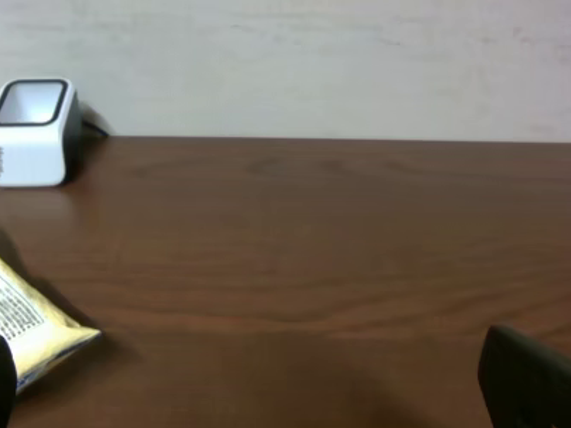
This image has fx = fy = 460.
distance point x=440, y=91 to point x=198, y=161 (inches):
12.5
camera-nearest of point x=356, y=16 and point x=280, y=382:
point x=280, y=382
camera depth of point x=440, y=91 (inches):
23.5
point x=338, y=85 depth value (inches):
23.0
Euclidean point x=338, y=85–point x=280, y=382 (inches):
15.8
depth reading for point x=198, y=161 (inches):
21.5
